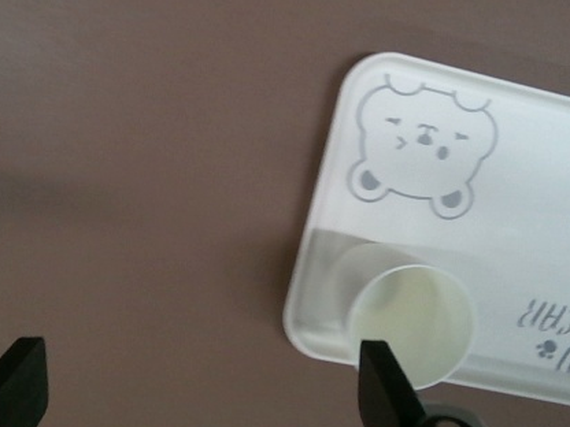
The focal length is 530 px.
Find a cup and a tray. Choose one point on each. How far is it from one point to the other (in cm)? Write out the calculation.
Cup: at (410, 323), depth ≈ 36.8 cm
Tray: at (559, 189), depth ≈ 38.1 cm
Difference in the image plane ≈ 14.6 cm
Depth difference = 38.1 - 36.8 = 1.3 cm
Distance = sqrt(difference in the image plane^2 + depth difference^2) = sqrt(14.6^2 + 1.3^2) = 14.7 cm
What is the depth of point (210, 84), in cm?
35.8
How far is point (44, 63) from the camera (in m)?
0.349
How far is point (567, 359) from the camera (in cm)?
40.0
